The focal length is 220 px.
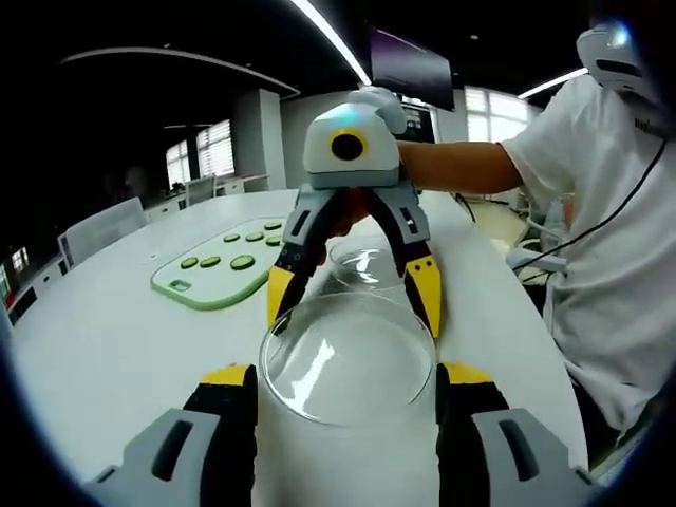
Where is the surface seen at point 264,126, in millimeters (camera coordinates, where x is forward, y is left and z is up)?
(3566, 1538, 2528)

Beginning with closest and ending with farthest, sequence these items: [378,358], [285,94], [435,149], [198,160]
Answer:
[378,358] < [435,149] < [285,94] < [198,160]

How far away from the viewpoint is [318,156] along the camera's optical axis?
15.6 centimetres

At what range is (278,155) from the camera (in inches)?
162.47

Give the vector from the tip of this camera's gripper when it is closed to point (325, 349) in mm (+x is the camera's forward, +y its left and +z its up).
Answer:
(10, 9, -8)

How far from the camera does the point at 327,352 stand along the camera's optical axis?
5.21 inches

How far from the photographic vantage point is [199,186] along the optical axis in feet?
6.771

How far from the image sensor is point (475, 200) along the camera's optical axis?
4050mm

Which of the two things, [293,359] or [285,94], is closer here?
[293,359]

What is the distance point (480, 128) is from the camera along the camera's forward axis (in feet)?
11.395

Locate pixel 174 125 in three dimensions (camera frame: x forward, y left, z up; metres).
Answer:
(3.191, 3.756, 2.930)

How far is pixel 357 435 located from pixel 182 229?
638 millimetres

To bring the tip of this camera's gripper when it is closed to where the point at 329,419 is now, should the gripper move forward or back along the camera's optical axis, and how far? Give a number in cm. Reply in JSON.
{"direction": "back", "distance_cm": 3.1}

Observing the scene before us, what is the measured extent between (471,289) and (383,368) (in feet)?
0.401

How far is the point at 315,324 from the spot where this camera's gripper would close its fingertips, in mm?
32

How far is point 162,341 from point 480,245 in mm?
392

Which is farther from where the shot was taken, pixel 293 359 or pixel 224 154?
pixel 224 154

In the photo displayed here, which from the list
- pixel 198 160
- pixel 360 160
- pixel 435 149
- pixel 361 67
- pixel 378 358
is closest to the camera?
pixel 378 358

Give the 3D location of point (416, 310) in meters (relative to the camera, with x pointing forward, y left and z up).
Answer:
(0.145, -0.050, -0.036)

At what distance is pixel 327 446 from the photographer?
0.078 m

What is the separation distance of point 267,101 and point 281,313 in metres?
4.811

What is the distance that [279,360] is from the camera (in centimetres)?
12.7

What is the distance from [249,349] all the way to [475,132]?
5178mm

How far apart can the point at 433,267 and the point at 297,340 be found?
104mm

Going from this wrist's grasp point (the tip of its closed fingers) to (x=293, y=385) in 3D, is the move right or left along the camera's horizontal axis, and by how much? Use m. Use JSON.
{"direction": "left", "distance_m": 0.028}

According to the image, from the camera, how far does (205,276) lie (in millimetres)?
233

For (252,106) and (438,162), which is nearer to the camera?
(438,162)
